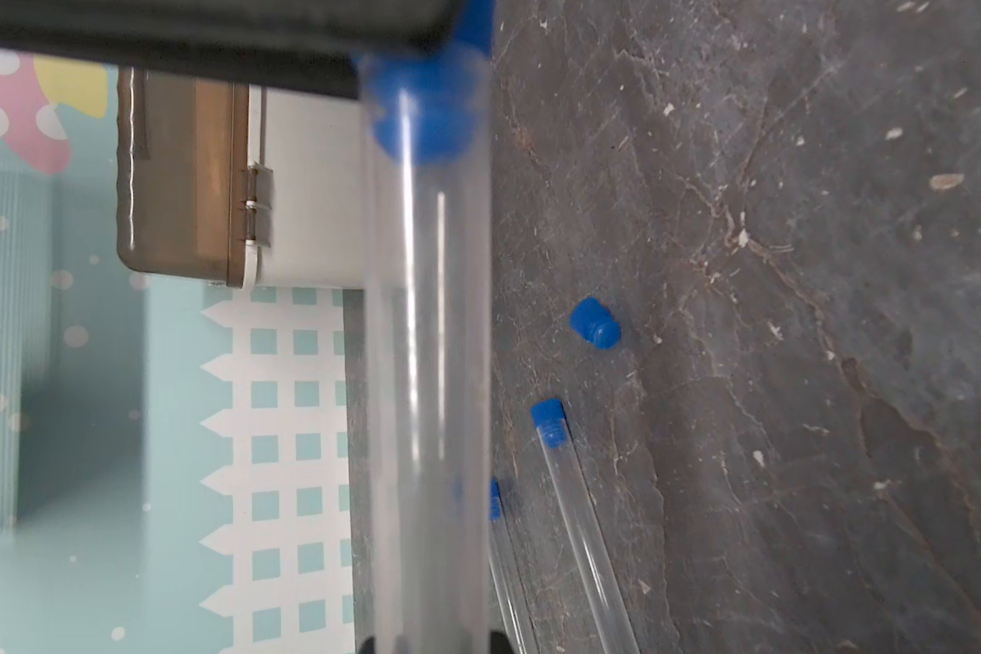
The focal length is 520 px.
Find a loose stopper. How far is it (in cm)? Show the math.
Location: (595, 323)
Edge pixels: (576, 305), (616, 344)
Size in the image = sqrt((616 - 576)^2 + (344 - 305)^2) = 56 px
Physical size: about 2.5 cm
Distance = focal length * physical size / size in the image = 520 * 2.5 / 56 = 23.2 cm
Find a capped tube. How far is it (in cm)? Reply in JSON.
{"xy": [601, 600], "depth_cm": 24.1}
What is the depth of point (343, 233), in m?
0.423
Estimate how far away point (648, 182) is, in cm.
22.0
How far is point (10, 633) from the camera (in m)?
0.491
